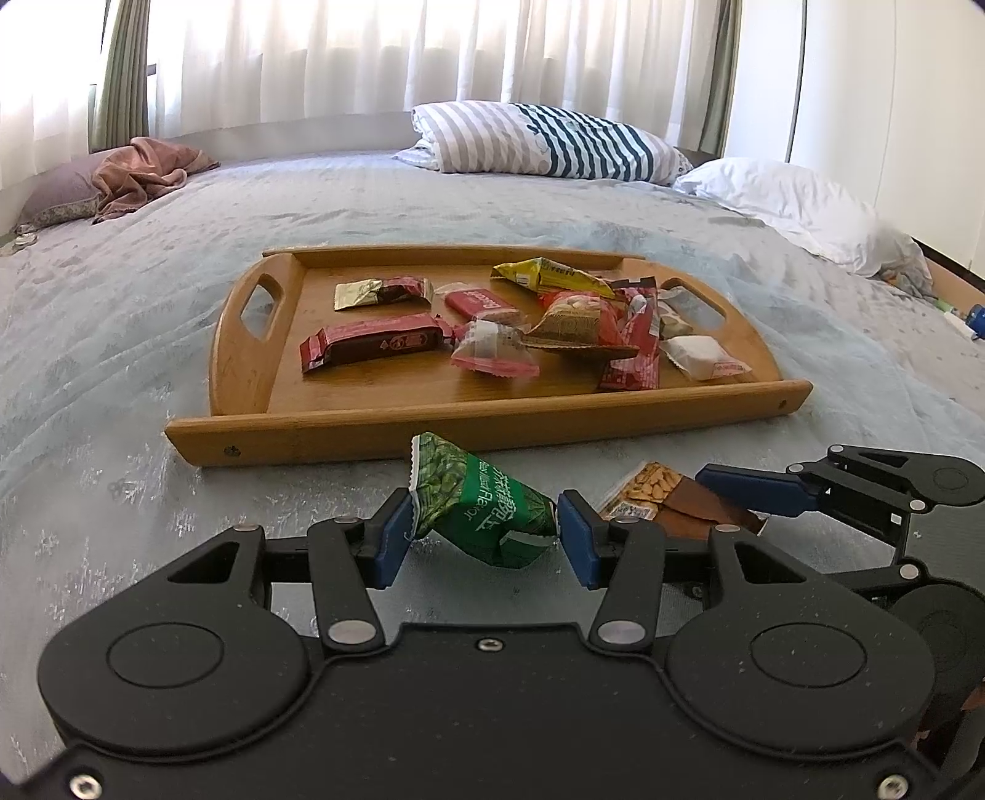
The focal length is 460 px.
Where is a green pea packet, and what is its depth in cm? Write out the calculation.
Pixel: (494, 517)
Opposite edges: (410, 478), (544, 550)
Size in the image = √((544 − 410)² + (550 − 478)²) = 152 px
Actual size ≈ 4.8 cm
Depth = focal length × actual size / size in the image = 460 × 4.8 / 152 = 14.5 cm
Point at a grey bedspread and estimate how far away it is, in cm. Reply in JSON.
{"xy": [108, 312], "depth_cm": 29.3}
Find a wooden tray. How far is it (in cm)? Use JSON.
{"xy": [316, 429], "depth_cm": 18.5}
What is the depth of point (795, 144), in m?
1.140
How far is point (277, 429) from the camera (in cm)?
18.1
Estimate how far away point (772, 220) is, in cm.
102.4
